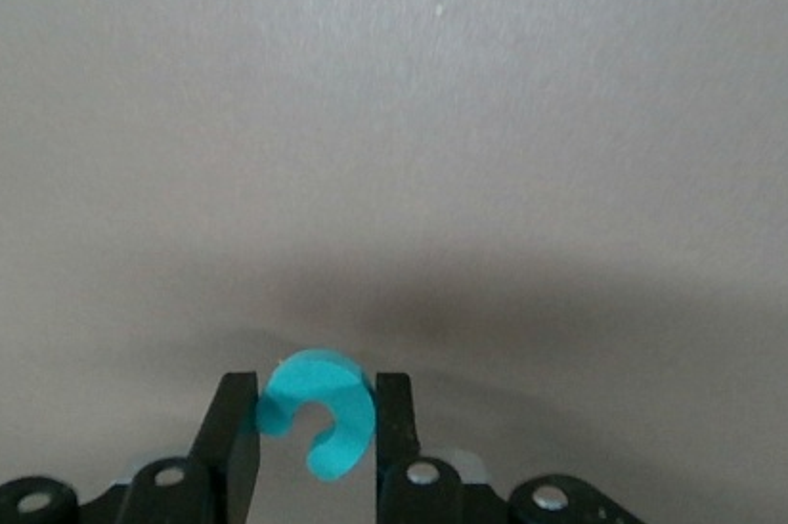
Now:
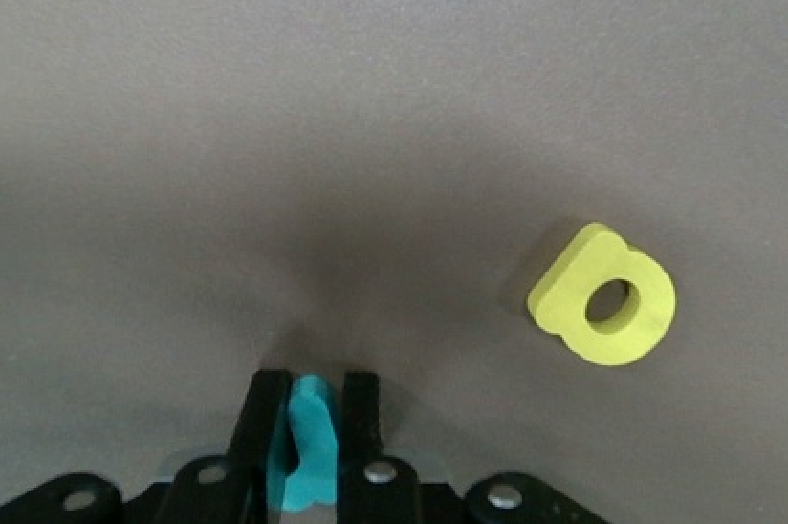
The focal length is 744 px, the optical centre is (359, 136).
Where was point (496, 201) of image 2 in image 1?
out of view
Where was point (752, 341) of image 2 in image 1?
out of view
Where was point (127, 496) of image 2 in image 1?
on the gripper
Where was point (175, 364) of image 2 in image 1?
out of view
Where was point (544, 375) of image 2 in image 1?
out of view
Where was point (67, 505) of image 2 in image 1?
on the gripper
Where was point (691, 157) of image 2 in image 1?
out of view
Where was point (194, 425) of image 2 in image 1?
out of view
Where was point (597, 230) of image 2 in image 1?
out of view
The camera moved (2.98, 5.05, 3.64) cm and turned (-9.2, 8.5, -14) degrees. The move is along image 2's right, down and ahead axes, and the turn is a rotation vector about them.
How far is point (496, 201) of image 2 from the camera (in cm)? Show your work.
In image 1: out of view, so can't triangulate
Depth ≈ 14.9 cm
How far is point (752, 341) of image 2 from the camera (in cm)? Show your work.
In image 1: out of view, so can't triangulate
Depth ≈ 15.4 cm
